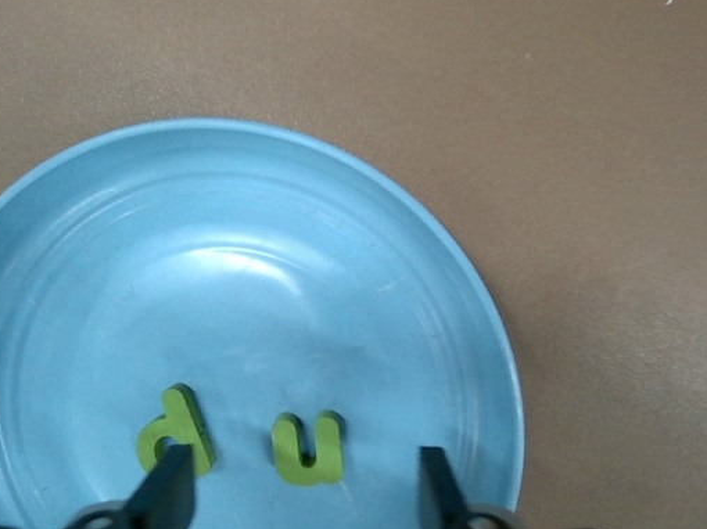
**I'd like the distance from the camera to the blue plate located at 58,254. A rough figure will do.**
18 cm.

**Depth of pixel 93,308 from the viewer? A rough figure will do.**
19 cm.

**Where along the depth axis is pixel 351,175, counting from the camera? A rough figure will do.**
16 cm.

**What's the camera's distance to pixel 621,240? A rough figure will do.**
18 cm.

**How far away does pixel 304,15 sit from the point where this was shot? A rough figure will do.**
18 cm.

**How far back from the lens is pixel 685,175? A rough figure will do.**
18 cm.

**depth from camera for pixel 384,226
A rough figure will do.**
17 cm.

**From the camera, how far is pixel 211,261? A rough figure will do.**
18 cm.

